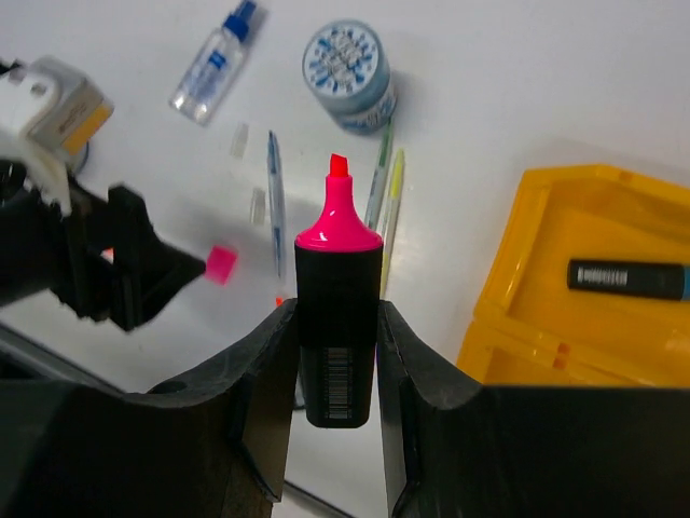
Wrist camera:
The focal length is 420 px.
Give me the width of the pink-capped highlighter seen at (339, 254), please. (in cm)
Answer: Around 2.6 cm, I'd say.
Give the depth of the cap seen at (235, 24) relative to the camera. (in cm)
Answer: Depth: 39.9 cm.
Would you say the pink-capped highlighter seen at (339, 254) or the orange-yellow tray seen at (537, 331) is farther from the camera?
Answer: The orange-yellow tray, by depth.
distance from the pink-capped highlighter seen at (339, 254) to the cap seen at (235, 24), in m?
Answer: About 0.366 m, straight-line.
